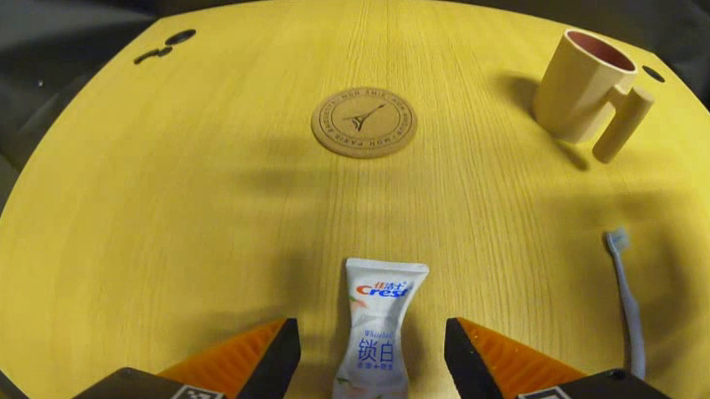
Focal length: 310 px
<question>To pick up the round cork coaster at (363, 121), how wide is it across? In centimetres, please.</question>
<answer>9.0 centimetres</answer>
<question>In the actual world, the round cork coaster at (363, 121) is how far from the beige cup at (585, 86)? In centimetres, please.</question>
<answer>19.7 centimetres</answer>
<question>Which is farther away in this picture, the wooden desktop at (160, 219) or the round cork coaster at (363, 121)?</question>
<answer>the round cork coaster</answer>
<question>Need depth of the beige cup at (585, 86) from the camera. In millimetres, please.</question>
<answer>209 millimetres</answer>
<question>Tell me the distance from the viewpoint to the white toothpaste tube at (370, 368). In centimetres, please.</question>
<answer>13.2 centimetres</answer>
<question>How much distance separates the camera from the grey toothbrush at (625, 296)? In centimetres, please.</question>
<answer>16.4 centimetres</answer>
